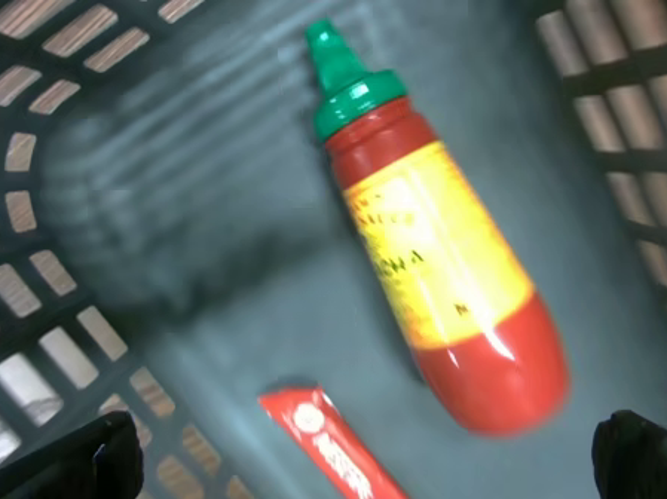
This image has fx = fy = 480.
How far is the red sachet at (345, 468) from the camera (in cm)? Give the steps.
Real size ≈ 2.4 cm
Opposite edges: (332, 480), (366, 449)
Apparent size = √((366 - 332)² + (480 - 449)²) = 46 px
Distance from the camera = focal length × real size / apparent size = 480 × 2.4 / 46 = 25.0 cm
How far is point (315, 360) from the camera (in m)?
0.250
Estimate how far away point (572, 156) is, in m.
0.226
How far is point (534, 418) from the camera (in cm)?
19.5
